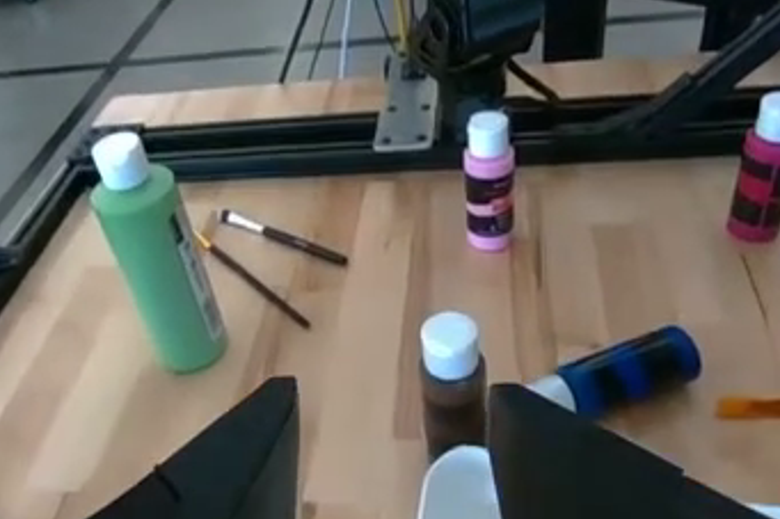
Compared to the teal bottle @ <140, 209>, is the dark bottle @ <454, 369> more to the left or to the right in this photo? Answer: right
Compared with 30 mm, is the teal bottle @ <140, 209> wider? (yes/no) Answer: yes
Does the teal bottle @ <140, 209> need to move down or up in the image so that it reaches the dark bottle @ <454, 369>? Answer: down
